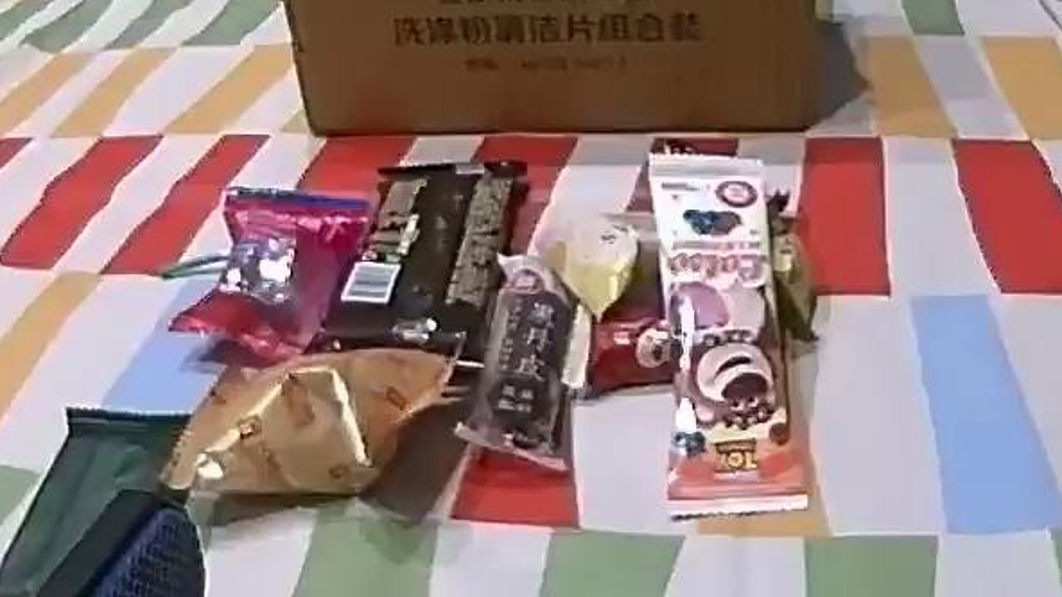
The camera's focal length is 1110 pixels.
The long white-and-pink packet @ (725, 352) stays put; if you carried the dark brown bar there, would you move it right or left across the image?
right
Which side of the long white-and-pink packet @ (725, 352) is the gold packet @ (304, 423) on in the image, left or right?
left
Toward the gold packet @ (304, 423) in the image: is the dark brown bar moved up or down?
down
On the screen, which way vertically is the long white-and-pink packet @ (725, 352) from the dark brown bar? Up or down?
down
